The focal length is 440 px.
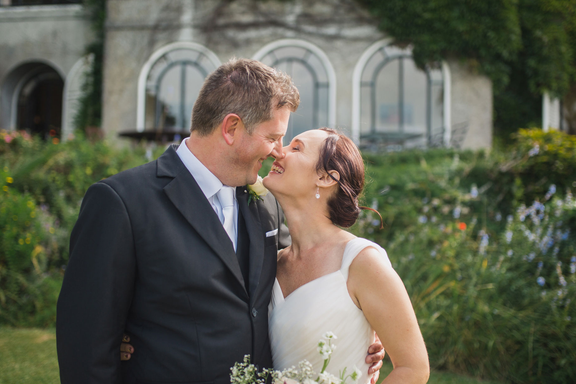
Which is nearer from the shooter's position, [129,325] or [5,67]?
[129,325]

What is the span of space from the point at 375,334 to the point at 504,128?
12.2 m

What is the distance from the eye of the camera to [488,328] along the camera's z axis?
4.17 metres

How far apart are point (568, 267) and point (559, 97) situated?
935 centimetres

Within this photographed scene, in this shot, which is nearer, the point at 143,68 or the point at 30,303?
the point at 30,303

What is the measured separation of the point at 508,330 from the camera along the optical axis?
416 cm

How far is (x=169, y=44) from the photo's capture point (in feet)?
42.2

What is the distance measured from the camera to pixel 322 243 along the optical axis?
7.71 ft

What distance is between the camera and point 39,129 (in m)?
16.6

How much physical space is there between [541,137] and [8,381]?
25.9ft

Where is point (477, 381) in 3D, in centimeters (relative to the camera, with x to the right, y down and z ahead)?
(170, 171, 396)

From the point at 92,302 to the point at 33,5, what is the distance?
17185 mm

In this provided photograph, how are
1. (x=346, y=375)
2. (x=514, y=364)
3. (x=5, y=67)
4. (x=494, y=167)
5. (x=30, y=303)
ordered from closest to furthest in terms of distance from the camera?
(x=346, y=375) < (x=514, y=364) < (x=30, y=303) < (x=494, y=167) < (x=5, y=67)

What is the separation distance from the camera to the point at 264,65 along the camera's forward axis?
7.09ft

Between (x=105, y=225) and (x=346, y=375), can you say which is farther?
(x=346, y=375)

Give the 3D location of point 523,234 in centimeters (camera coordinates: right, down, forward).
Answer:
(284, 51, 528)

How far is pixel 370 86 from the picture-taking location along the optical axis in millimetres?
12252

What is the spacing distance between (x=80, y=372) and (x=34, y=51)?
16.5 metres

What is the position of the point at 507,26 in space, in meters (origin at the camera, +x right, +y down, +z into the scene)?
(5.58, -4.21, 11.14)

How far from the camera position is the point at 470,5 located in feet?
36.6

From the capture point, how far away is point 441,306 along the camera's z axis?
4.39 meters

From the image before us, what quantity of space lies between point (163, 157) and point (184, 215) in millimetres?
365

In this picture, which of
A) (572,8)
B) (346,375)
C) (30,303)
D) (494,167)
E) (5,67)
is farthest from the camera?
(5,67)
